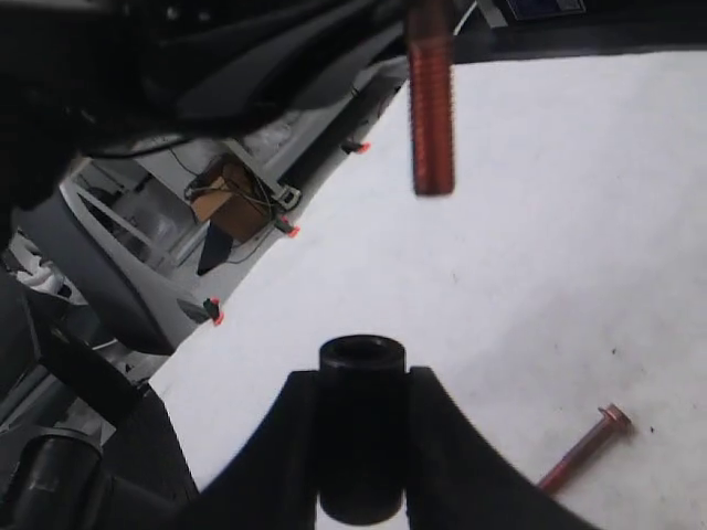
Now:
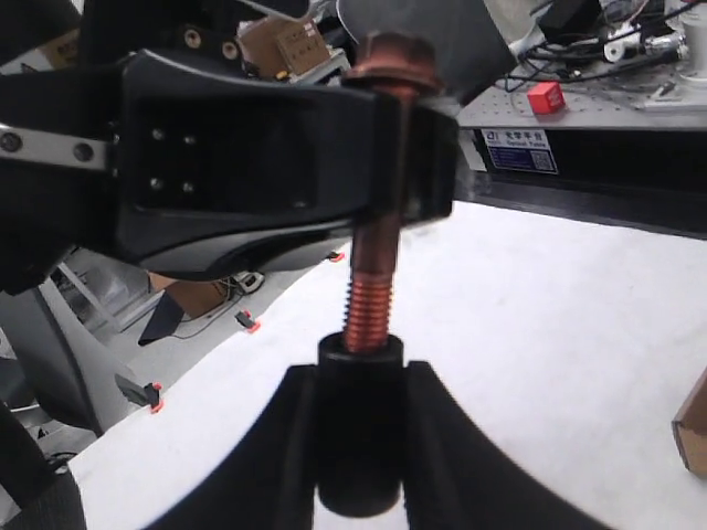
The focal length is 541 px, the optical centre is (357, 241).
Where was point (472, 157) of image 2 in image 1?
[491, 14]
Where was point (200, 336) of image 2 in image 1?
[252, 257]
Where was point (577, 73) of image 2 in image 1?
out of view
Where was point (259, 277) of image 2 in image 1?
[296, 193]
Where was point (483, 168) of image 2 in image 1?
[504, 23]
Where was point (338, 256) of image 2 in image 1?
[364, 147]
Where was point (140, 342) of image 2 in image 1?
[199, 272]
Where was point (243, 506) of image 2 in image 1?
on the gripper
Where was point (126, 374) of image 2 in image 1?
[187, 298]
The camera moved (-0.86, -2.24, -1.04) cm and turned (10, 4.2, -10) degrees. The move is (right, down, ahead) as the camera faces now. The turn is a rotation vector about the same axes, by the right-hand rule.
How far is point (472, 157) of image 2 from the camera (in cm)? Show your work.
Same point in image 1: (491, 14)
Lens distortion: small
Corrected for the turn = (491, 14) rotated by (-10, -4.2, 10) degrees = (471, 142)
Disparity in y = 142 − 157 = -15 px
Pixels from centre = 142 − 241 = -99 px
Depth = (focal length × move down − pixels from centre × move ahead) ÷ disparity = (541 × (-2.24) − (-99) × (-1.04)) ÷ (-15) = (-1211.84 − 102.96) ÷ (-15) = -1314.8 ÷ (-15) = 87.7 cm
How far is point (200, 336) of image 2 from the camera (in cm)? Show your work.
Same point in image 1: (252, 257)
Lens distortion: small
Corrected for the turn = (252, 257) rotated by (-10, -4.2, 10) degrees = (198, 331)
Disparity in y = 331 − 336 = -5 px, too small to triangulate
Estimated depth ≈ 248.0 cm
